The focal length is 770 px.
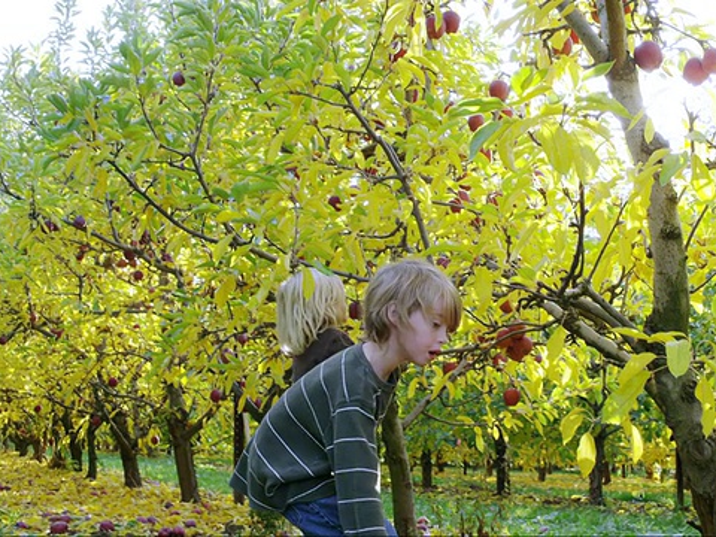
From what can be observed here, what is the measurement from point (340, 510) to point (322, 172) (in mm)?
1225

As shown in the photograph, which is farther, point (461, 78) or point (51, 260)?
point (51, 260)

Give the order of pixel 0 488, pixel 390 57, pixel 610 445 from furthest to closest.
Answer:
pixel 610 445, pixel 0 488, pixel 390 57

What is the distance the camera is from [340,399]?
1945 millimetres

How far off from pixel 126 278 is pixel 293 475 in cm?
590

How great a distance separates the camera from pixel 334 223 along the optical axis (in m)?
2.92

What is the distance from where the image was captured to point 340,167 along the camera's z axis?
2.67m

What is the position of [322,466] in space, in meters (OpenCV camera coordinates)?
(-0.09, 0.53, 2.06)

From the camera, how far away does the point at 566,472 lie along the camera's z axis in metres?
32.4

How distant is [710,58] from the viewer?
2256mm

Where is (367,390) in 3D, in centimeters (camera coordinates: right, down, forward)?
(3, 31, 194)

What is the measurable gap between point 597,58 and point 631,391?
1.16m

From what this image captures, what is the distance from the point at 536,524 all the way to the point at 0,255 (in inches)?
302

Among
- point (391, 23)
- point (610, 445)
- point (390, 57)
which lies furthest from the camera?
point (610, 445)

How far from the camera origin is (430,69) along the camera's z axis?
122 inches

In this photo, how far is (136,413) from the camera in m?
10.6

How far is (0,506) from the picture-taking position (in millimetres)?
8724

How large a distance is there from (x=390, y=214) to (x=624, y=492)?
55.5 feet

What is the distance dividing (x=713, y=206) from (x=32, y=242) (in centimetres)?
389

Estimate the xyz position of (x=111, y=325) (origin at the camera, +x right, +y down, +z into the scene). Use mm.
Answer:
(-2309, 539, 7333)

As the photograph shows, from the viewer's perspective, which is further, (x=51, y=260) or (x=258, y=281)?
(x=51, y=260)

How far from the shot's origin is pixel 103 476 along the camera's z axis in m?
14.3

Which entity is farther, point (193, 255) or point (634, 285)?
point (193, 255)
